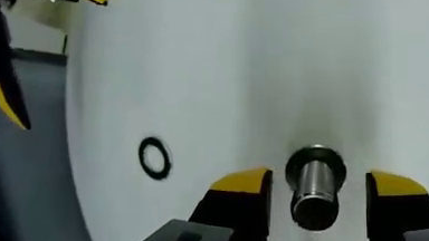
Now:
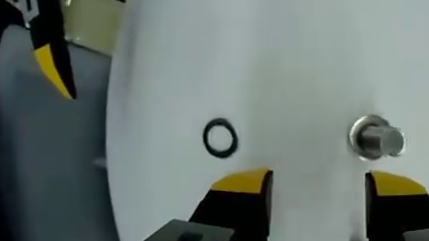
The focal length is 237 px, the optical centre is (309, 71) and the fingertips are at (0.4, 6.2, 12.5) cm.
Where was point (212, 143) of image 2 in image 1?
[149, 164]
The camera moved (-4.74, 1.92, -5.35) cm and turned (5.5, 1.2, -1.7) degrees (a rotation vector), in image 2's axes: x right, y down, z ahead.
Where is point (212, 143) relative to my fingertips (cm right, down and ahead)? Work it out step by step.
Same point in image 1: (149, 164)
Lens distortion: too large to triangulate
Depth by eye ≈ 19.2 cm
Right of the camera ≈ -8.5 cm
Down from the camera ≈ 6.4 cm
Offset = (right, down, depth) - fingertips = (-8.5, 6.4, 19.2) - (0.4, 6.2, 12.5) = (-8.9, 0.2, 6.7) cm
Between the fingers? no
